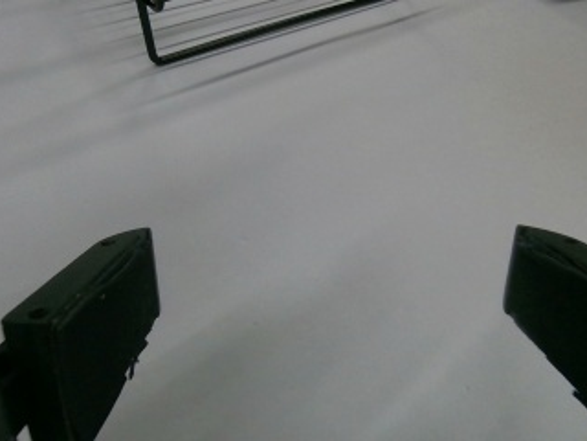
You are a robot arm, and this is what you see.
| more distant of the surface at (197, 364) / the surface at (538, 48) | the surface at (538, 48) |
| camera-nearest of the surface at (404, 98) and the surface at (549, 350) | the surface at (549, 350) |
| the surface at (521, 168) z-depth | 0.196 metres |
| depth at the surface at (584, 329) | 0.070 metres |
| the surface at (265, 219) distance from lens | 0.162 metres |
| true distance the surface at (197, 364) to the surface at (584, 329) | 0.103 metres |
